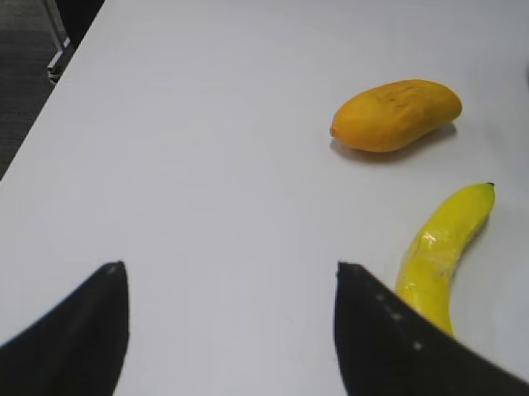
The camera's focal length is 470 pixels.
<question>Robot self-check: advance 13 cm in gripper direction; still short of the banana @ (x=444, y=248)?</question>
<answer>yes</answer>
<question>Give the lateral move that would center the gripper on the banana @ (x=444, y=248).</question>
<answer>right: 15 cm</answer>
